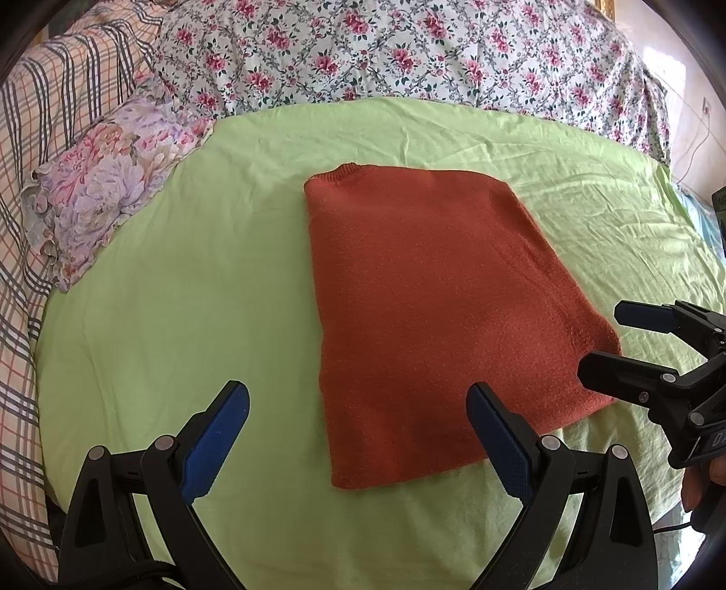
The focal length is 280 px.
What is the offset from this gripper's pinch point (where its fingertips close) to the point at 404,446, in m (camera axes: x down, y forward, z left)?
(0.047, 0.016, -0.027)

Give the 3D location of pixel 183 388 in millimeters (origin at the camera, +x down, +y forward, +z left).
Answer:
(70, 194, 147)

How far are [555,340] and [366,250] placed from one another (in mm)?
166

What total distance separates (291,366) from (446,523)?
16.0 centimetres

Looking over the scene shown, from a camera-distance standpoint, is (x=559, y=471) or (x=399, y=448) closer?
(x=559, y=471)

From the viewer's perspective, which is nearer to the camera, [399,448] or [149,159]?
[399,448]

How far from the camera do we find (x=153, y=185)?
0.392 meters

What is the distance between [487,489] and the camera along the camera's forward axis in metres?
0.143

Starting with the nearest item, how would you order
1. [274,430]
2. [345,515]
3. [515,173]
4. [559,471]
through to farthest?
[559,471] < [345,515] < [274,430] < [515,173]

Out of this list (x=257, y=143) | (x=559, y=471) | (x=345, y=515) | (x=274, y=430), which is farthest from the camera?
(x=257, y=143)

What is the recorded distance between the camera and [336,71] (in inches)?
15.37

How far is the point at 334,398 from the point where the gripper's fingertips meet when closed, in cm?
3.9

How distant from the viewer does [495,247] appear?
22.6 cm

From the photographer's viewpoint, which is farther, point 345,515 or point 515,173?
point 515,173

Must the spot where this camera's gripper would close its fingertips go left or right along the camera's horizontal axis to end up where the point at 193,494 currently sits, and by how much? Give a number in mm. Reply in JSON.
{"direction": "left", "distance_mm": 47}

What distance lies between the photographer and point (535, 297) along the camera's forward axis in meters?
0.195

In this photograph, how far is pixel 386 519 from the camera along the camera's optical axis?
13.8cm

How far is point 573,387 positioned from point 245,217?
0.380m

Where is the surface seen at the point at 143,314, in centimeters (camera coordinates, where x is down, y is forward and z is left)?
(1.1, 24.0, 23.4)

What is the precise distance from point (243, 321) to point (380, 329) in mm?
126

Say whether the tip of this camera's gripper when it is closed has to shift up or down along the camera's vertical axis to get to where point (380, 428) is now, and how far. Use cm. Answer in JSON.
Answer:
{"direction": "down", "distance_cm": 3.6}

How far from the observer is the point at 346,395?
0.522ft

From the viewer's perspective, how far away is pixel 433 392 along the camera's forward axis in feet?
0.523

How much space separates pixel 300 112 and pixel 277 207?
26.7 cm

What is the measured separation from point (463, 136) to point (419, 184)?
0.719 feet

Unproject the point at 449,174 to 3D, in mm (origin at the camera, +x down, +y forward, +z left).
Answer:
(-156, 295, -108)

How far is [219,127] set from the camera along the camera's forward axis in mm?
442
